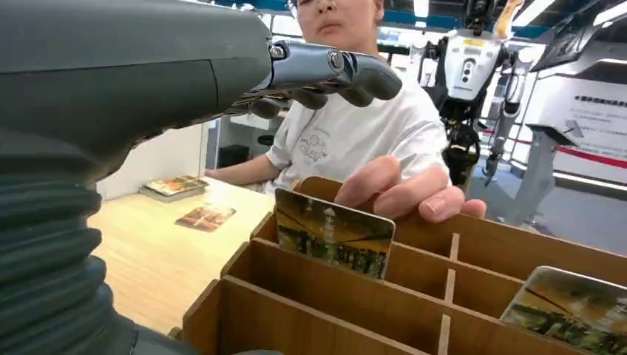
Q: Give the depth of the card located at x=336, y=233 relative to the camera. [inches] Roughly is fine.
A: 5in
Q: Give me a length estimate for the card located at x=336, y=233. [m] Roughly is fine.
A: 0.05m
